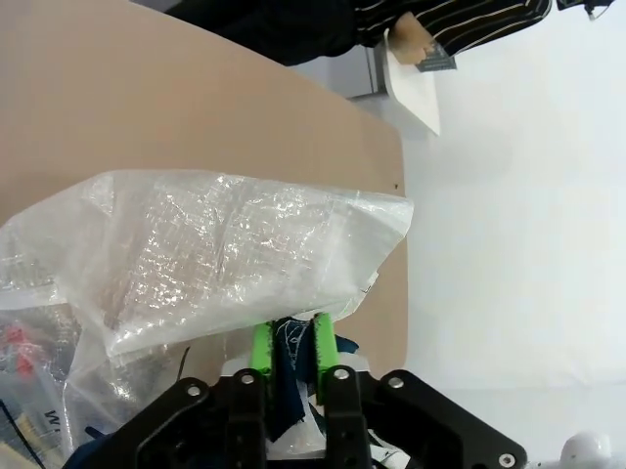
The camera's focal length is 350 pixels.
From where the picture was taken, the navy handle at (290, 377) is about 119 millimetres away.
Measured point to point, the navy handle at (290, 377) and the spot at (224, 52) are 368 millimetres apart.
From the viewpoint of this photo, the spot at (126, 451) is 71 millimetres away.
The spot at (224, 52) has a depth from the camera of 347 millimetres.
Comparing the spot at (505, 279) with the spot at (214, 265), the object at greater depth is the spot at (505, 279).
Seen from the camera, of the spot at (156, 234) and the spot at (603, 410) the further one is the spot at (603, 410).
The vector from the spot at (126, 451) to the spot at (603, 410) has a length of 1659 millimetres.
